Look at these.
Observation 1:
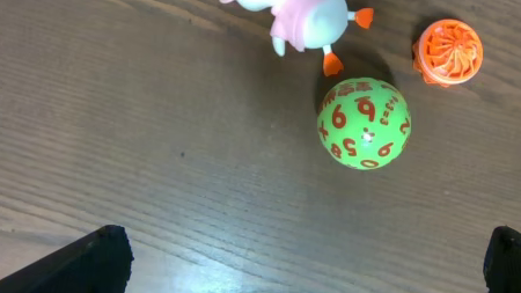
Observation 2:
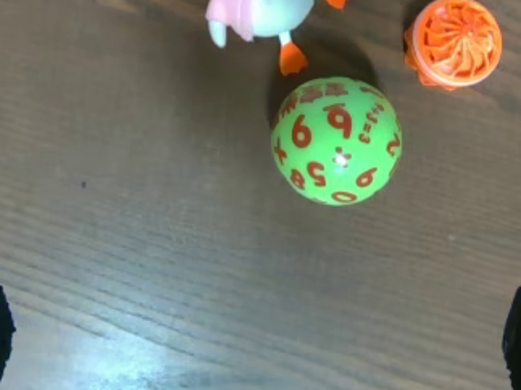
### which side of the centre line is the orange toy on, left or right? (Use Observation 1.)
Right

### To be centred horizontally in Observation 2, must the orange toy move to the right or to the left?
Left

